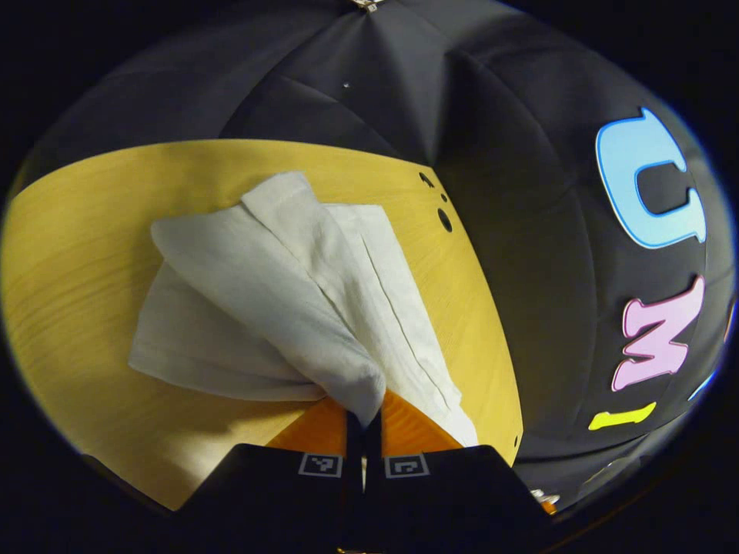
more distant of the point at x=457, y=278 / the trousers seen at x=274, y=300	the point at x=457, y=278
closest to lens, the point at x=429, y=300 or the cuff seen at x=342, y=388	the cuff seen at x=342, y=388
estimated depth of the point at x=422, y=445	6.6cm
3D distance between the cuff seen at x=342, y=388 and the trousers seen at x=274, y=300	6.0cm
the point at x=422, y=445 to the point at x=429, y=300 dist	23.6cm
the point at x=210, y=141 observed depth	12.3cm
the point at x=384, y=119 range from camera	48.7cm
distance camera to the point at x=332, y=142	51.9cm
